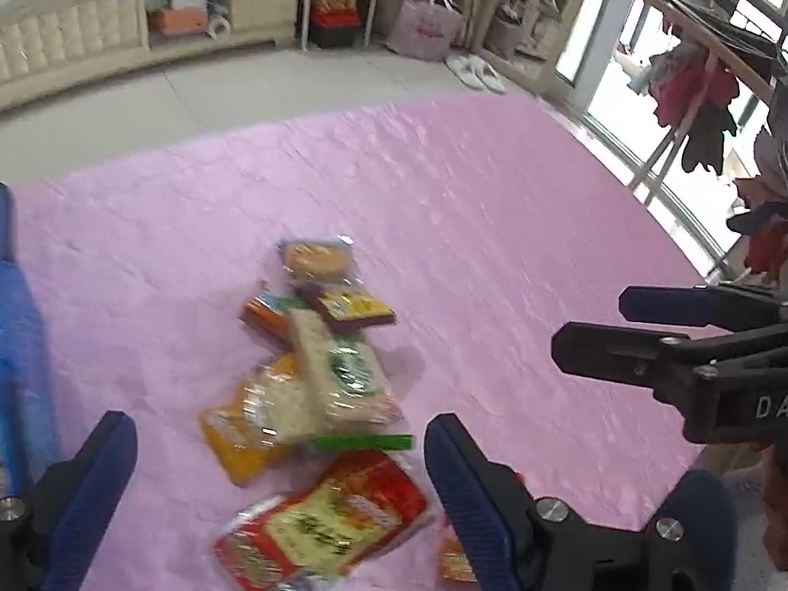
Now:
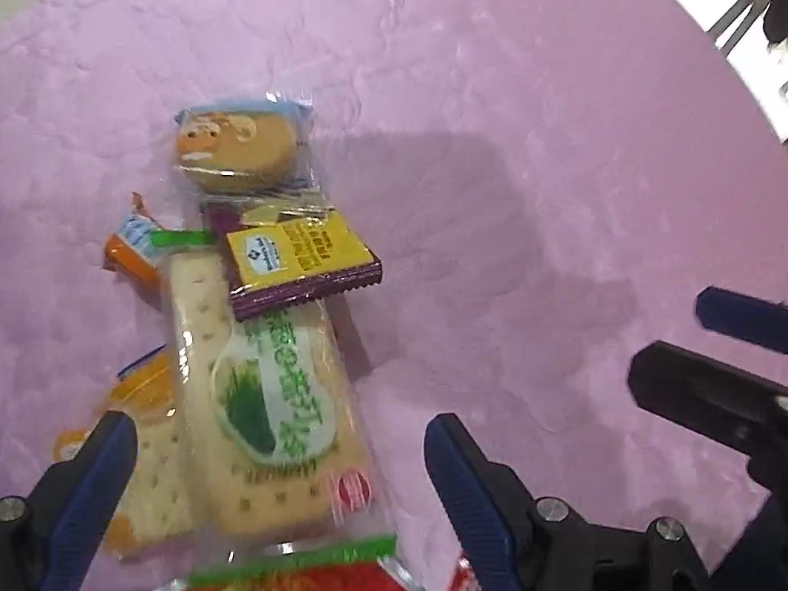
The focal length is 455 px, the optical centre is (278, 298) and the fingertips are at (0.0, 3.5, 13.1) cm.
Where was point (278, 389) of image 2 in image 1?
[352, 363]
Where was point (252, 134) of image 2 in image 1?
[328, 255]
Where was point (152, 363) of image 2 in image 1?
[274, 361]
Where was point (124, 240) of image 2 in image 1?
[261, 301]
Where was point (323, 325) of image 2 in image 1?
[369, 344]
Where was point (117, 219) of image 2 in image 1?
[243, 293]
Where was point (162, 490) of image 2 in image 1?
[292, 414]
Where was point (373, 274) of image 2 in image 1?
[391, 318]
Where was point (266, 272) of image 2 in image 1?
[344, 315]
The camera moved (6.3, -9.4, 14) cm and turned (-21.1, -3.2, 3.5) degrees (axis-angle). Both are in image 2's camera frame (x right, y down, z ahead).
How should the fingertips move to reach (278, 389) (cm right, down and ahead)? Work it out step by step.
Match in image 1: (352, 363)
Lens distortion: small
With the camera's turn undone = (352, 363) rotated by (21.1, 3.2, -3.5) degrees = (379, 187)
Parallax in y = 187 - 389 = -202 px
Pixels from centre = 187 - 298 = -111 px
Depth = (focal length * move down - pixels from centre * move ahead) / parallax = (455 * (-9.4) - (-111) * 14) / (-202) = (-4277 - (-1554)) / (-202) = -2723 / (-202) = 13.5 cm
Right of the camera = (x - centre x) * depth / focal length = (278 - 278) * 13.5 / 455 = 0.0 cm
Down from the camera = (y - centre y) * depth / focal length = (389 - 298) * 13.5 / 455 = 2.7 cm
From the fingertips = (right, down, depth) - fingertips = (0.0, 2.7, 13.5) - (0.0, 3.5, 13.1) = (0.0, -0.8, 0.4) cm
Between the fingers? maybe
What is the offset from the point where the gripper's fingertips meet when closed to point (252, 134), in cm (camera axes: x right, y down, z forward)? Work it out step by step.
Match in image 1: (328, 255)
Lens distortion: small
With the camera's turn undone = (328, 255) rotated by (21.1, 3.2, -3.5) degrees = (353, 66)
Parallax in x = 353 - 252 = 101 px
Pixels from centre = 353 - 278 = 75 px
Depth = (focal length * move right - pixels from centre * move ahead) / parallax = (455 * 6.3 - 75 * 14) / 101 = (2866.5 - 1050) / 101 = 1816.5 / 101 = 18.0 cm
Right of the camera: about -1.1 cm
Down from the camera: about -6.8 cm
From the fingertips = (right, down, depth) - fingertips = (-1.1, -6.8, 18.0) - (0.0, 3.5, 13.1) = (-1.1, -10.3, 4.9) cm
Between the fingers? no
